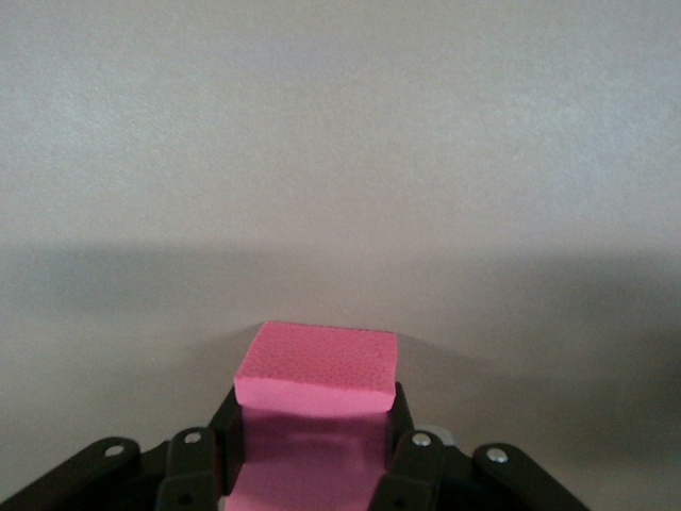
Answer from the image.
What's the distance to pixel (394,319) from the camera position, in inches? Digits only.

7.3

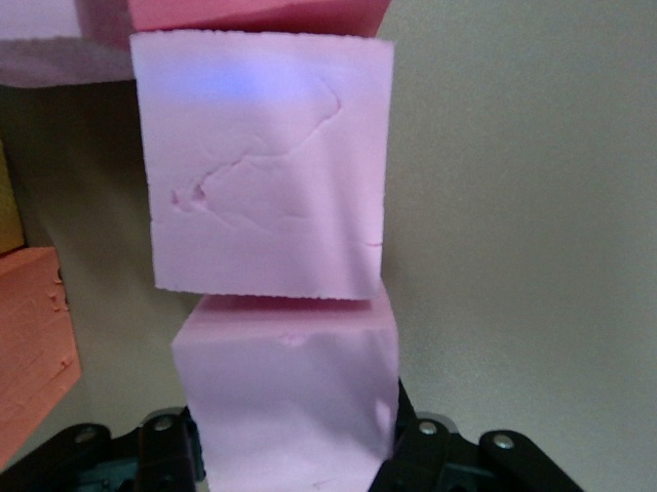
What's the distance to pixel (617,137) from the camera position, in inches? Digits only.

5.8

